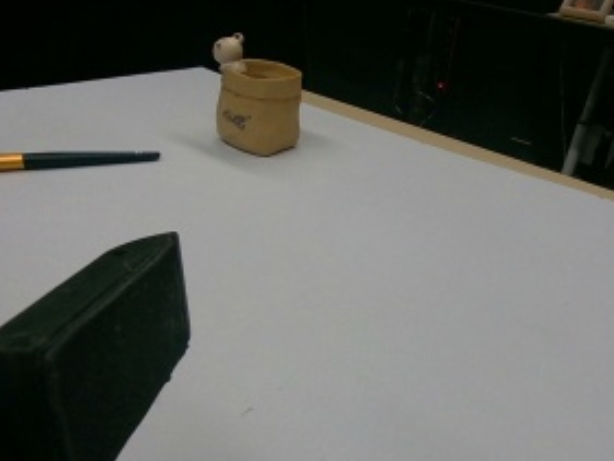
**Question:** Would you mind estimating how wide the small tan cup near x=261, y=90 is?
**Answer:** The small tan cup near x=261, y=90: about 7.9 cm.

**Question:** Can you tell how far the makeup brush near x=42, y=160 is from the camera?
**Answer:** Approximately 38.8 cm.

